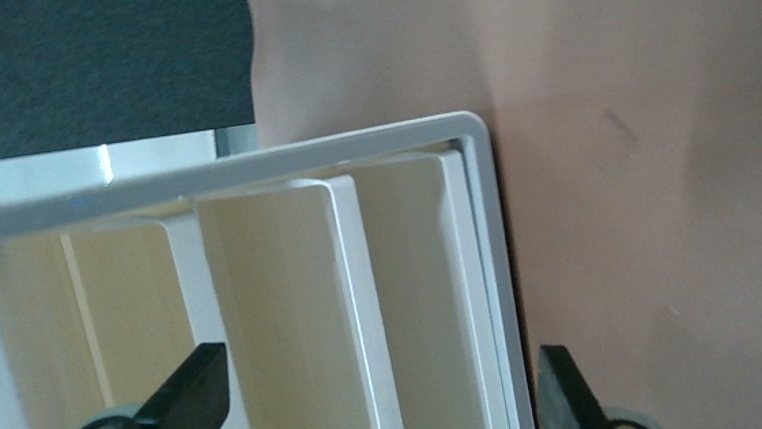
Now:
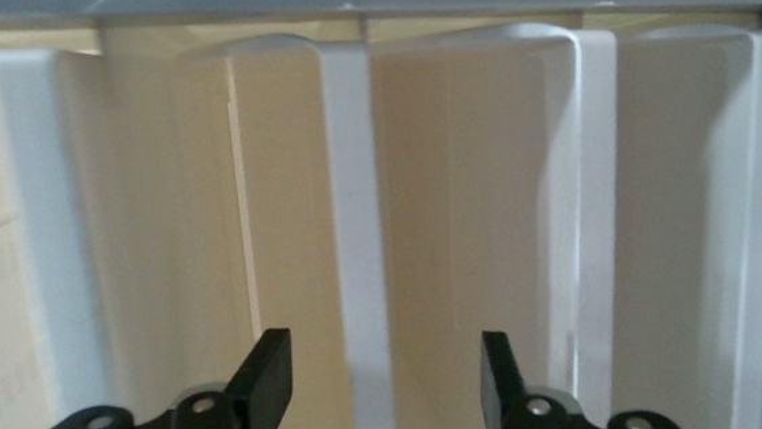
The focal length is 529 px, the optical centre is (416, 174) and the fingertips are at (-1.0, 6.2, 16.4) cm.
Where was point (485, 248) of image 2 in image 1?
[308, 318]
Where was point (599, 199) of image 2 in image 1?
[363, 277]
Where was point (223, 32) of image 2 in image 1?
[88, 222]
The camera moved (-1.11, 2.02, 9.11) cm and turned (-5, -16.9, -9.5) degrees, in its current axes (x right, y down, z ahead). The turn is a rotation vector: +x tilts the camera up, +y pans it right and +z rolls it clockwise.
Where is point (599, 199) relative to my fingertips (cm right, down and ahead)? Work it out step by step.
Same point in image 1: (363, 277)
Lens distortion: small
Corrected for the turn = (363, 277) rotated by (5, 16.9, 9.5) degrees = (507, 233)
Shift in x = 507 - 599 = -92 px
Pixels from centre = 507 - 416 = 91 px
Depth = (focal length * move right - pixels from centre * move ahead) / shift = (529 * (-1.11) - 91 * 9.11) / (-92) = (-587.19 - 829.01) / (-92) = -1416.2 / (-92) = 15.4 cm
Right of the camera = (x - centre x) * depth / focal length = (599 - 416) * 15.4 / 529 = 5.3 cm
Down from the camera = (y - centre y) * depth / focal length = (199 - 174) * 15.4 / 529 = 0.7 cm
Offset = (right, down, depth) - fingertips = (5.3, 0.7, 15.4) - (-1.0, 6.2, 16.4) = (6.3, -5.5, -1.0) cm
Would the fingertips close on that exact spot? no
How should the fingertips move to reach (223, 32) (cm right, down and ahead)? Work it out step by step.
Same point in image 1: (88, 222)
Lens distortion: small
Corrected for the turn = (88, 222) rotated by (5, 16.9, 9.5) degrees = (275, 136)
Shift in y = 136 - 32 = 104 px
Pixels from centre = 136 - 174 = -38 px
Depth = (focal length * move down - pixels from centre * move ahead) / shift = (529 * 2.02 - (-38) * 9.11) / 104 = (1068.58 - (-346.18)) / 104 = 1414.76 / 104 = 13.6 cm
Right of the camera = (x - centre x) * depth / focal length = (223 - 416) * 13.6 / 529 = -5.0 cm
Down from the camera = (y - centre y) * depth / focal length = (32 - 174) * 13.6 / 529 = -3.7 cm
Offset = (right, down, depth) - fingertips = (-5.0, -3.7, 13.6) - (-1.0, 6.2, 16.4) = (-4.0, -9.9, -2.8) cm
Would the fingertips close on that exact spot? no
